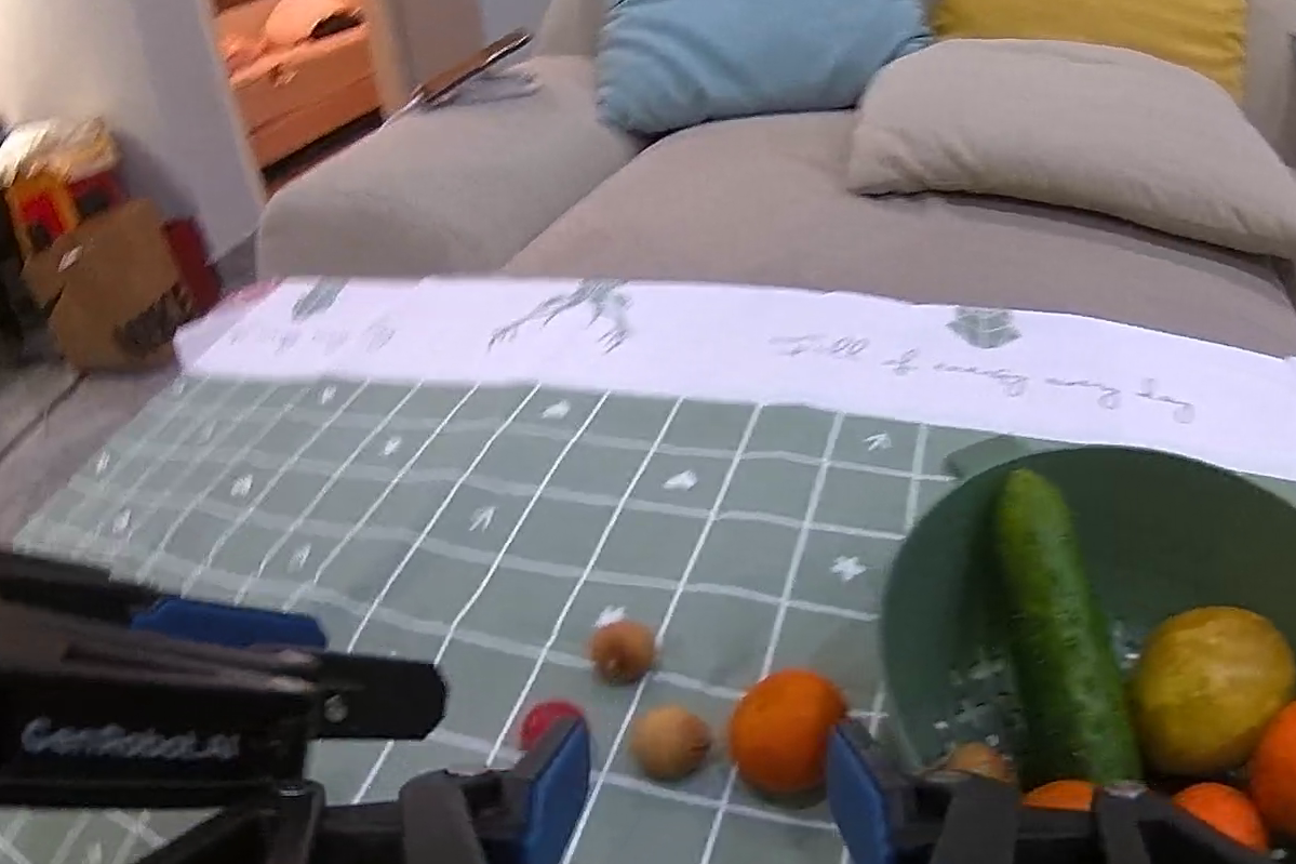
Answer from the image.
**Question:** What's the minimum gripper opening that fits around the brown fruit?
(a) 3.0cm (b) 12.4cm (c) 6.1cm
**Answer:** (a) 3.0cm

**Question:** the depth at the brown fruit?
(a) 8.8cm (b) 28.3cm (c) 15.8cm (d) 50.5cm
**Answer:** (b) 28.3cm

